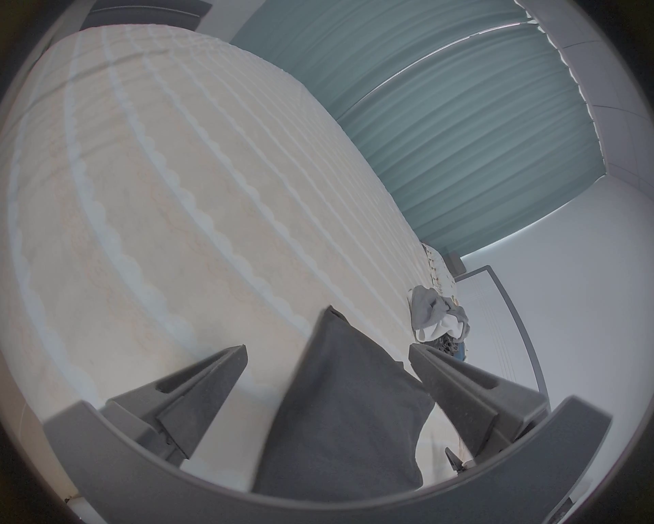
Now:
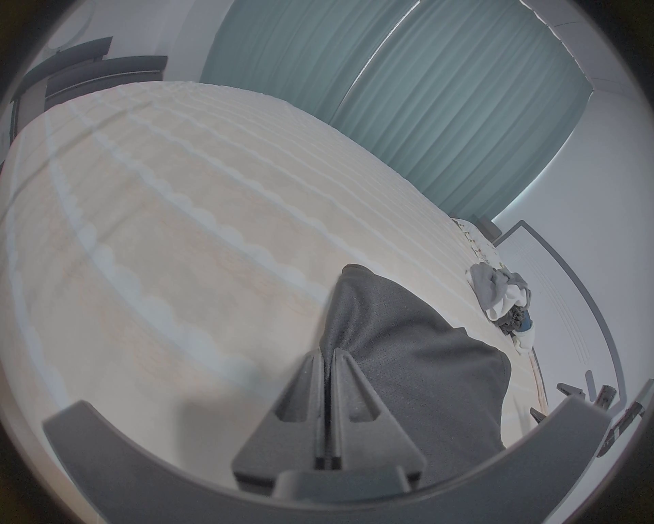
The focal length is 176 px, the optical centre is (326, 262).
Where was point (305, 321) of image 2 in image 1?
[196, 258]
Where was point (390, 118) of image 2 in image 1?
[396, 134]
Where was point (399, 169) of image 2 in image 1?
[388, 183]
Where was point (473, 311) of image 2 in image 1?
[399, 326]
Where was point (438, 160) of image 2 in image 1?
[428, 187]
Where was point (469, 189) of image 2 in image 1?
[449, 223]
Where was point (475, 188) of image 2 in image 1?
[454, 223]
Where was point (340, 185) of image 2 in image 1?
[302, 171]
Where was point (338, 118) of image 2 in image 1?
[348, 117]
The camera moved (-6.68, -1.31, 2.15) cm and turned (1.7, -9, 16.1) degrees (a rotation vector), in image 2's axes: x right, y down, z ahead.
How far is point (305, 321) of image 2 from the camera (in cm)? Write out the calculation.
In image 1: (196, 258)
Lens distortion: too large to triangulate
Depth ≈ 11.8 cm
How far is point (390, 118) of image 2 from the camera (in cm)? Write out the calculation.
In image 1: (396, 134)
Lens distortion: too large to triangulate
Depth ≈ 110.2 cm
